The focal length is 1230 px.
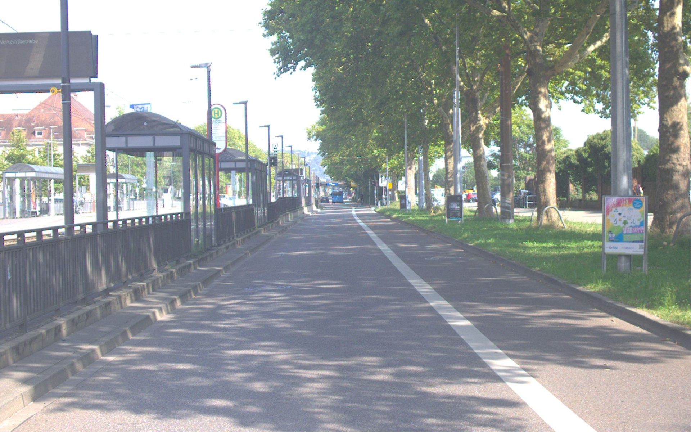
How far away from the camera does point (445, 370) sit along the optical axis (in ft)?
34.2

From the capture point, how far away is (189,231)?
22981 millimetres

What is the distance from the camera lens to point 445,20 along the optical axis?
178 ft

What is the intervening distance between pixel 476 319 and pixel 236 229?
1897 cm

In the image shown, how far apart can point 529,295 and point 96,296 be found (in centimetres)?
597

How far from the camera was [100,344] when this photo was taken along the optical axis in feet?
39.1

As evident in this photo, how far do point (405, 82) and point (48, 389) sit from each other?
1935 inches

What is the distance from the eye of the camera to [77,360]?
10.8 m

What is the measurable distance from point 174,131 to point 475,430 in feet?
58.8

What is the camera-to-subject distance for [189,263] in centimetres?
2206

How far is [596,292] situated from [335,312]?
3.40m

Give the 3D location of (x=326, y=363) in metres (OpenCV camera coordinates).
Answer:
(-0.14, 1.34, 10.99)

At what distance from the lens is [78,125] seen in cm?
1451

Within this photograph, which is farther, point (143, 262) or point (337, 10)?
point (337, 10)

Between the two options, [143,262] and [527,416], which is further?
[143,262]

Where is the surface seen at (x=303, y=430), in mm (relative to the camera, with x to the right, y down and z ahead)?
(-251, 1387, 7858)

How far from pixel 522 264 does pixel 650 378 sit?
12897 mm

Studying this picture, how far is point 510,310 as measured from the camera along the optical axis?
1504cm

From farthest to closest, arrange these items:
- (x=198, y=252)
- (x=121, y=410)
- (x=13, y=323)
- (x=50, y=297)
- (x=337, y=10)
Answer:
(x=337, y=10) > (x=198, y=252) > (x=50, y=297) > (x=13, y=323) > (x=121, y=410)

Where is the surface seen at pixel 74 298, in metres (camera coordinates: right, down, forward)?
(-2.91, 0.93, 13.35)

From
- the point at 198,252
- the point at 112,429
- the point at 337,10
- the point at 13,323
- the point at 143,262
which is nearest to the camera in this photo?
the point at 112,429

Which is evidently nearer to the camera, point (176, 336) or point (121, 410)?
point (121, 410)

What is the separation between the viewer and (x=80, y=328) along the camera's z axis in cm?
1302
